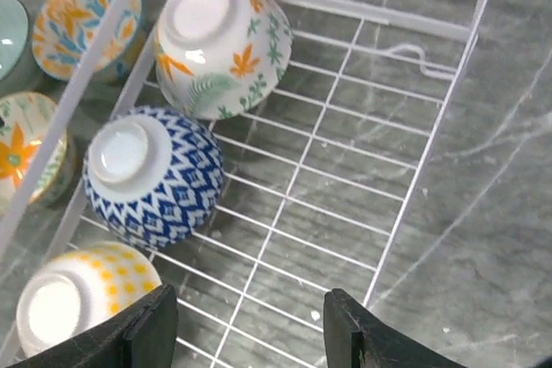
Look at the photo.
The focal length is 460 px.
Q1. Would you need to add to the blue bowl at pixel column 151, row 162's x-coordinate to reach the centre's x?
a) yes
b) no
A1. a)

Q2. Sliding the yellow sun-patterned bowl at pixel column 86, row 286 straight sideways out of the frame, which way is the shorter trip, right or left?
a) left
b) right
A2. a)

